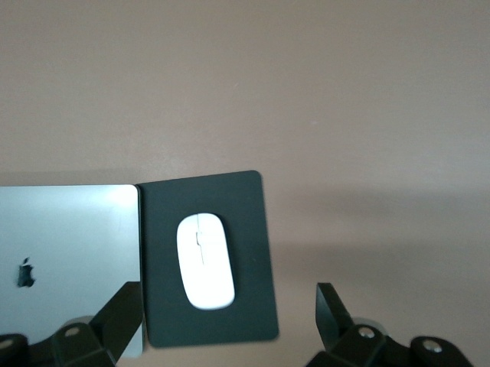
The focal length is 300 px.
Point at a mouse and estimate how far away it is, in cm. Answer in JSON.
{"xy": [207, 274], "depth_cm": 34.6}
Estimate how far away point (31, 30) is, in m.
0.373
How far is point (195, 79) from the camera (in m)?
0.360
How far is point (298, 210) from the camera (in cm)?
35.4
